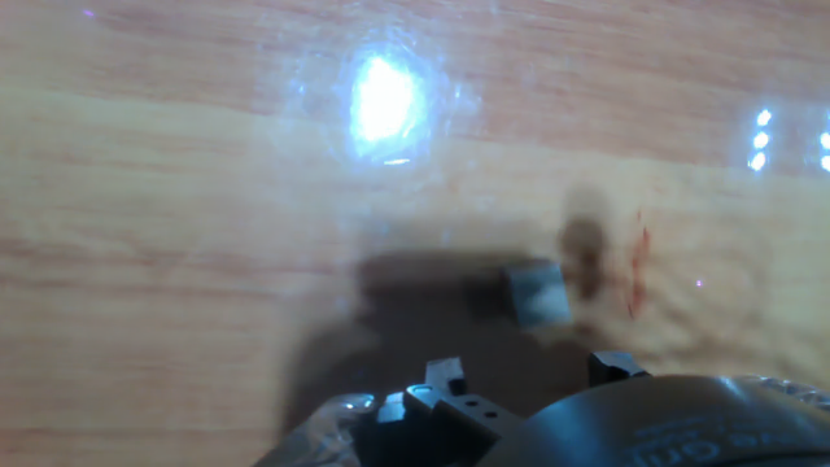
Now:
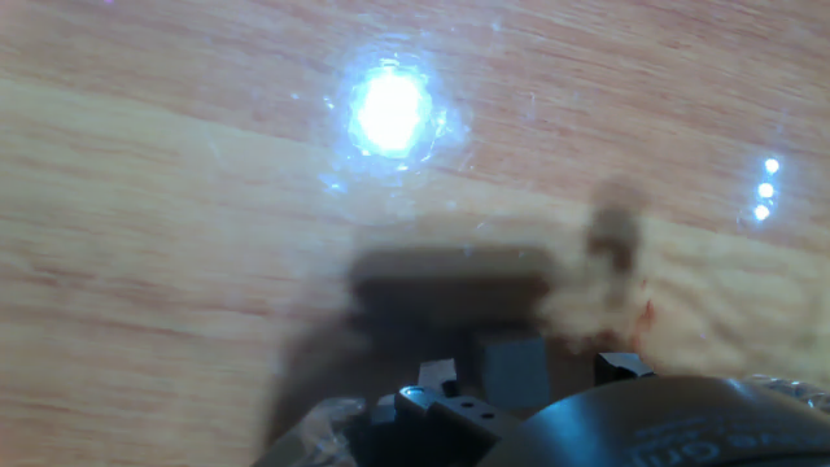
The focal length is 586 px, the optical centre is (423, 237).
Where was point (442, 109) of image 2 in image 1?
[458, 85]
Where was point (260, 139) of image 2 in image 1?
[309, 125]
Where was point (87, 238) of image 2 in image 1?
[178, 221]
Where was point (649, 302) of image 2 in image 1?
[646, 230]
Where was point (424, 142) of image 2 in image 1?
[444, 115]
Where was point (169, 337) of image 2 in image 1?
[252, 296]
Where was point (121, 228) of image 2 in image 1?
[204, 210]
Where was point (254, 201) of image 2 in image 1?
[310, 177]
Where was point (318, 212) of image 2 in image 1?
[363, 181]
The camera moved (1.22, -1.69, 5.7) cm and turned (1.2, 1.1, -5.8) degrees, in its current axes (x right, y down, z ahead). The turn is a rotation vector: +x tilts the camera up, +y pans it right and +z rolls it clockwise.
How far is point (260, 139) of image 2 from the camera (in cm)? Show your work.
Same point in image 1: (309, 125)
Lens distortion: small
With the camera's turn undone = (309, 125) rotated by (-1.2, -1.1, 5.8) degrees = (309, 126)
Disparity in x = 309 − 260 = 49 px
Pixels from centre = 309 − 423 = -114 px
Depth = (focal length × move right − pixels from centre × move ahead) / disparity = (586 × 1.22 − (-114) × 5.7) / 49 = (714.92 − (-649.8)) / 49 = 1364.72 / 49 = 27.9 cm
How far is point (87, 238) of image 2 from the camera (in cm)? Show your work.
Same point in image 1: (178, 221)
Lens distortion: small
With the camera's turn undone = (178, 221) rotated by (-1.2, -1.1, 5.8) degrees = (167, 208)
Disparity in x = 167 − 87 = 80 px
Pixels from centre = 167 − 423 = -256 px
Depth = (focal length × move right − pixels from centre × move ahead) / disparity = (586 × 1.22 − (-256) × 5.7) / 80 = (714.92 − (-1459.2)) / 80 = 2174.12 / 80 = 27.2 cm
